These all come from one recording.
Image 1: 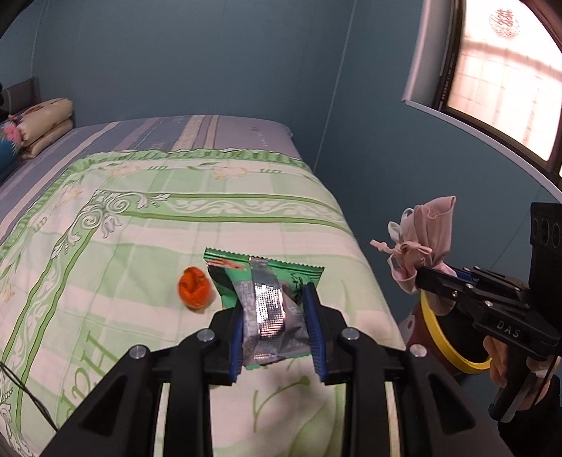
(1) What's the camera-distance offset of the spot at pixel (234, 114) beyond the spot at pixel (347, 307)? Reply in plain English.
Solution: About 109.8 centimetres.
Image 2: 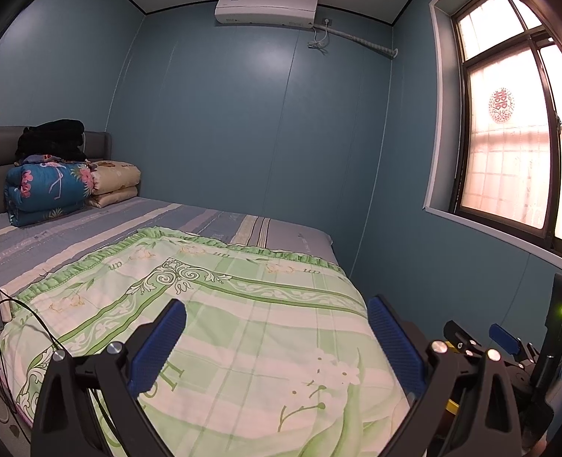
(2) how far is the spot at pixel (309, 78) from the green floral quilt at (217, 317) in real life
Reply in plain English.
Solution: Roughly 182.5 centimetres in a straight line.
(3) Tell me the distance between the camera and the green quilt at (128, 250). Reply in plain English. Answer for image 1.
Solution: It's 36.2 centimetres away.
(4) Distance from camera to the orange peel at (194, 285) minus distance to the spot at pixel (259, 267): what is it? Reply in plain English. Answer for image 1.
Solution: By about 20.0 centimetres.
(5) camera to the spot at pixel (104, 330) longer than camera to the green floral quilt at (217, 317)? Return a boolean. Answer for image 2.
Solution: false
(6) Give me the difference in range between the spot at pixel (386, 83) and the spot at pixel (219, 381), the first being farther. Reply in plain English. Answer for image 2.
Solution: 118.2 centimetres behind.
